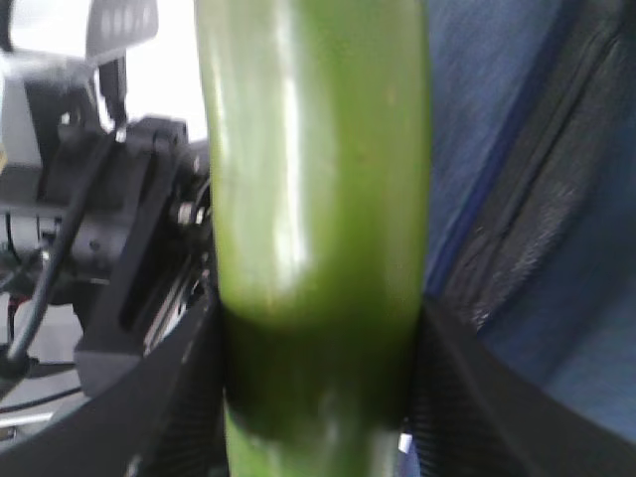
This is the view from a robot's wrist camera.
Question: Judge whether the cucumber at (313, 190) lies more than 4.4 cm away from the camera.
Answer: Yes.

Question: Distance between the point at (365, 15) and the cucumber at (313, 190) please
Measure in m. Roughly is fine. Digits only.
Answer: 0.03

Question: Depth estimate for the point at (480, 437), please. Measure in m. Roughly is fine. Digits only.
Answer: 0.07

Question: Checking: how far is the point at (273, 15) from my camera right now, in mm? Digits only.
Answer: 77

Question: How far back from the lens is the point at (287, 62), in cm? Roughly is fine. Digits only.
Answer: 8

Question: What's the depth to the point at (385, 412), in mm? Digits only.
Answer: 102

